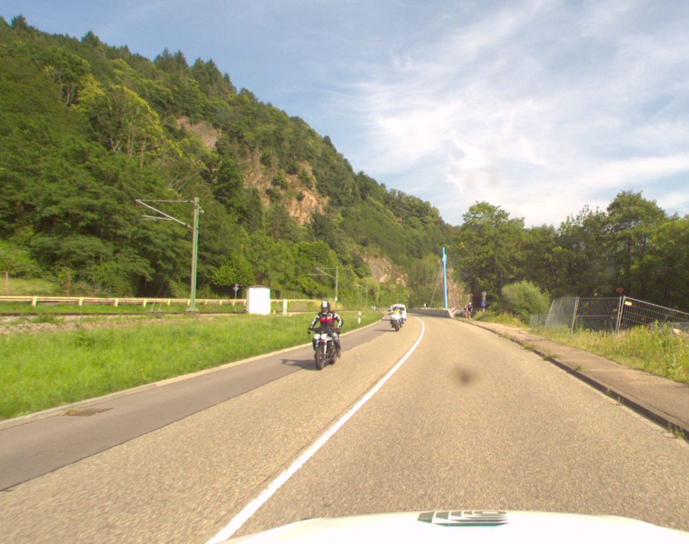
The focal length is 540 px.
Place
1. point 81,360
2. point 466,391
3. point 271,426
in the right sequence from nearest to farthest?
point 271,426
point 466,391
point 81,360

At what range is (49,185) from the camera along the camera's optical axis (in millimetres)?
50136

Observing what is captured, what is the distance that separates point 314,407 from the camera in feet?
28.3

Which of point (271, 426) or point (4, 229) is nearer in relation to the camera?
point (271, 426)

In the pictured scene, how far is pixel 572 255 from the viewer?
57481 millimetres

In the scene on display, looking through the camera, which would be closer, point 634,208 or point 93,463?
point 93,463

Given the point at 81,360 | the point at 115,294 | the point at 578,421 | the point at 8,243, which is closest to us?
the point at 578,421

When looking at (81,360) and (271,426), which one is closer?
(271,426)

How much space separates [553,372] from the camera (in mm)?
11609

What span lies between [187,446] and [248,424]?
1.16 metres

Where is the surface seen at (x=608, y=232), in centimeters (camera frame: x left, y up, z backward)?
(-2736, 415, -5208)

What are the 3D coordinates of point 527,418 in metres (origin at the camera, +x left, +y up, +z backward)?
(-2.48, -1.95, -6.89)

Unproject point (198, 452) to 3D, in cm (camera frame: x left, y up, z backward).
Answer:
(148, -193, -617)

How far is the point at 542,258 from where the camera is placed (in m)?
66.6

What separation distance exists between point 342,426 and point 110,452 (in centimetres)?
254

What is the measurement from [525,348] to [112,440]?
571 inches

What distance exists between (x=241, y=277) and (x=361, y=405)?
217 feet

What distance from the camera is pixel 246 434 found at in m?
6.96

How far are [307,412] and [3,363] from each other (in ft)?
21.7

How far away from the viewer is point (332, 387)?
10685 mm

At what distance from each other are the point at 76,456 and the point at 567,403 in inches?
250

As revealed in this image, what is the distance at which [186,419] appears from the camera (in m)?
8.20

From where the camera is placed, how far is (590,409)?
23.8 feet
